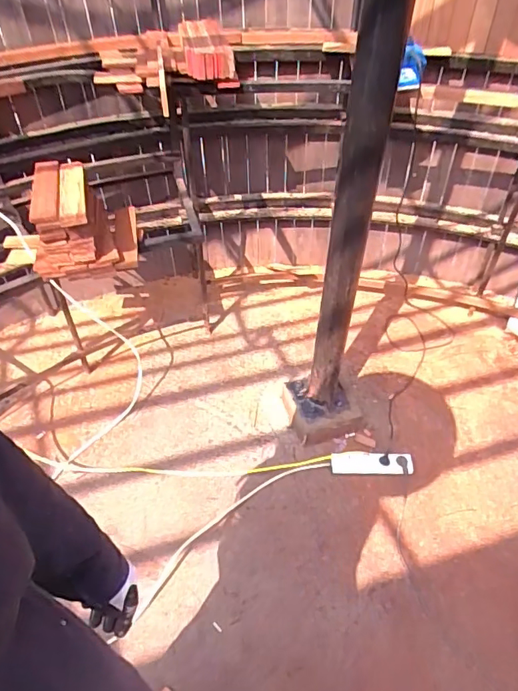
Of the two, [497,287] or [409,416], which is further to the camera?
[497,287]

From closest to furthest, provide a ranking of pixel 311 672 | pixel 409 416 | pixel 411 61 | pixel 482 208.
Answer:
pixel 311 672
pixel 411 61
pixel 409 416
pixel 482 208

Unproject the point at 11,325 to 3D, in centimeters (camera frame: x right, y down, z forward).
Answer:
(-95.4, -7.6, 189.7)

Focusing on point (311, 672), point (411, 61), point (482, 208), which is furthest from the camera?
point (482, 208)

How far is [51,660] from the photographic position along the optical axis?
0.267 metres

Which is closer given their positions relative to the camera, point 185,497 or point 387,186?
point 185,497

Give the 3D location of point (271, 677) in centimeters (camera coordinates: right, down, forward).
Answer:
(2.8, 76.1, 112.8)

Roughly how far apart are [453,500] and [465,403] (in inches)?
15.13

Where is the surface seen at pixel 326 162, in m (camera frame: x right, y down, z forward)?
(0.272, -0.737, 1.983)

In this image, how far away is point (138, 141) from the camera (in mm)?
1764

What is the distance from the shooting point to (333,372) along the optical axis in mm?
1415

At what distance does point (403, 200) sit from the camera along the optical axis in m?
1.908

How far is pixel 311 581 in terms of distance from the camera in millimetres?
1274

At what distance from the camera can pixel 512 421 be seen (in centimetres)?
163.0

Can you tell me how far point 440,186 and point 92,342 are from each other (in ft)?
4.914

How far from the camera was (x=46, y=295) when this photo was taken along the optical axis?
1903 mm

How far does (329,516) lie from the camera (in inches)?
54.68

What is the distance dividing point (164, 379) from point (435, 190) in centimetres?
133.8

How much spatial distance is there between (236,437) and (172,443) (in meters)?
0.203

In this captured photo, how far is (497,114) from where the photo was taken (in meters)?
1.694

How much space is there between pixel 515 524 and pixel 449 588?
0.289m

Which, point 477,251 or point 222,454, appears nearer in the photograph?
point 222,454

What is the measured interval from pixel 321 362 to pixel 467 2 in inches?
51.19
